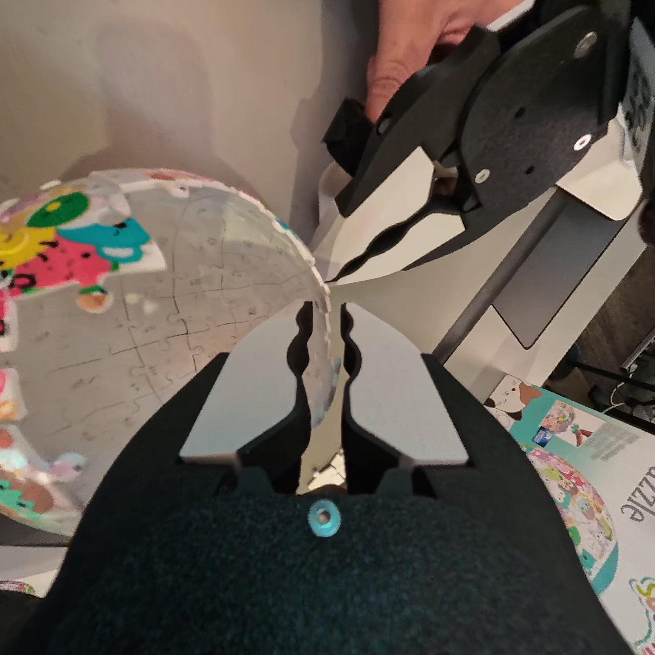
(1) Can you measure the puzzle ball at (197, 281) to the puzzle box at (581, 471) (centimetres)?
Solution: The distance is about 31.7 centimetres.
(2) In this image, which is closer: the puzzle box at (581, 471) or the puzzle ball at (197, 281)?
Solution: The closer one is the puzzle ball.
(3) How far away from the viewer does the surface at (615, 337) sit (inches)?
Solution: Around 66.3 inches.
